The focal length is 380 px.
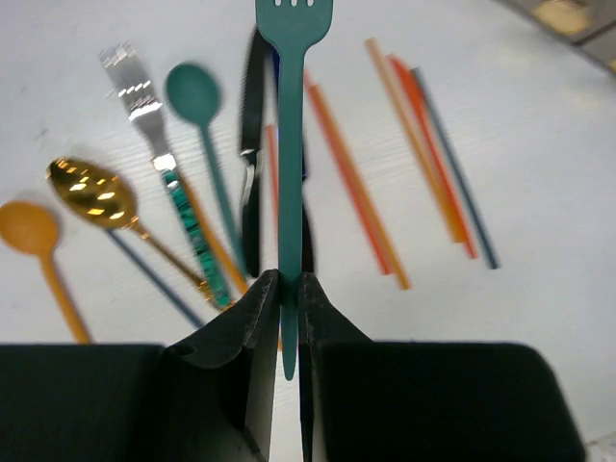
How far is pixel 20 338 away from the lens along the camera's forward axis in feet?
0.98

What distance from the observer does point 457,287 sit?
0.33 metres

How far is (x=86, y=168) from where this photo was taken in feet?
0.90

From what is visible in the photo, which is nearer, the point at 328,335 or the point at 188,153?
the point at 328,335

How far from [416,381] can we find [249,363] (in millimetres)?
53

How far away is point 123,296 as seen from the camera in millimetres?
305

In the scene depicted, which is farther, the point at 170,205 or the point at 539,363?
the point at 170,205

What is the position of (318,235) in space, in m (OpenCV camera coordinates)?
(0.012, -0.002, 0.317)

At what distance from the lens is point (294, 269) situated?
0.14 m

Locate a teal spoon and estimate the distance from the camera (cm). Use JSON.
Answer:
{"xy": [193, 91], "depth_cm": 28.8}

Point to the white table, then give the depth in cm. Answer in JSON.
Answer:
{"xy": [558, 193], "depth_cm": 33.5}

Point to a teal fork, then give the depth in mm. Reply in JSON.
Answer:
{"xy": [292, 143], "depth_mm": 123}

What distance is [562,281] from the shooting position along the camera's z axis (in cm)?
34.0

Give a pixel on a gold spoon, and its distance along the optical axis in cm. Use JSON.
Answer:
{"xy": [91, 187], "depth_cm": 27.5}

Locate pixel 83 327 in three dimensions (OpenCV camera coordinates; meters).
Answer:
(-0.180, 0.074, 0.303)

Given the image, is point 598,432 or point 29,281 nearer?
point 29,281

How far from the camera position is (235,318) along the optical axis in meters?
0.10

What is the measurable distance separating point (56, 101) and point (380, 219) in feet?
0.91

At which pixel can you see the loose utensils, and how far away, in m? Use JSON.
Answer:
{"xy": [341, 154], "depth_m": 0.315}

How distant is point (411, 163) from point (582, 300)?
0.21 meters

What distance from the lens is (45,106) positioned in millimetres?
292

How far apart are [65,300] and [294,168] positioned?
0.869 ft
